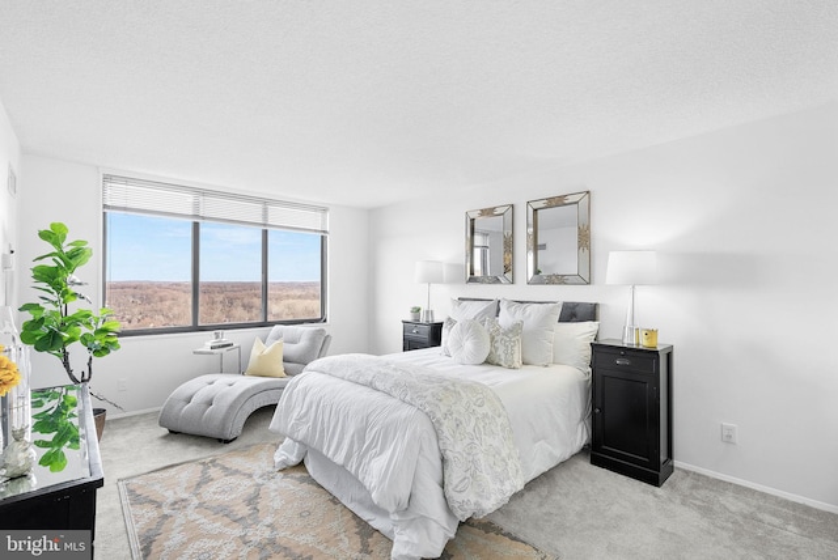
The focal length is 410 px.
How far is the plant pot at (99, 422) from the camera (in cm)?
326.8
